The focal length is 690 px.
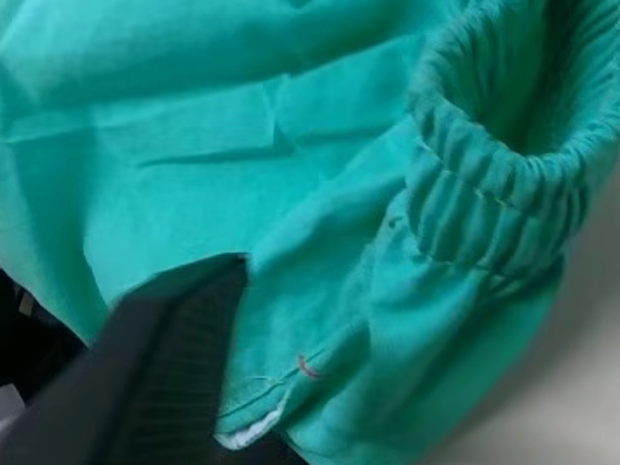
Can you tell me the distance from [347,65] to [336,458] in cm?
8.9

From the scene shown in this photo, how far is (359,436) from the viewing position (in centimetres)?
13.1

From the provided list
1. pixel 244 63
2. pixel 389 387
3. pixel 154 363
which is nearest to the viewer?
pixel 154 363

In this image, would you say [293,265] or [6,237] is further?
[6,237]

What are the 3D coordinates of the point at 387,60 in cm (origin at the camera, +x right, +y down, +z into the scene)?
(1.9, -4.2, 16.3)

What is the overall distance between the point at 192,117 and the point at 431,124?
95 millimetres

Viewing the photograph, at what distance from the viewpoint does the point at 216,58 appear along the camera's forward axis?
0.546 feet

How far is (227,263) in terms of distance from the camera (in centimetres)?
9.7

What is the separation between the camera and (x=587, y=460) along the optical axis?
125 millimetres

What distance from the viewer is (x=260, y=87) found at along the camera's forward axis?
17.0 centimetres

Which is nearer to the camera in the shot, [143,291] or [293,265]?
[143,291]

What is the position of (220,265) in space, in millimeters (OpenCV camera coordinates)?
(-12, 4, 96)

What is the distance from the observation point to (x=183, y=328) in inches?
3.14

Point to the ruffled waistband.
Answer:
[544,105]

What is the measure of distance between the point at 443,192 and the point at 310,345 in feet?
0.17

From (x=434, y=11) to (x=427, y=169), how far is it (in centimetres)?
8.4

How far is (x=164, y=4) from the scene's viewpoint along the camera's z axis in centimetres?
17.1

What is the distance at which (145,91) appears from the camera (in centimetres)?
17.2
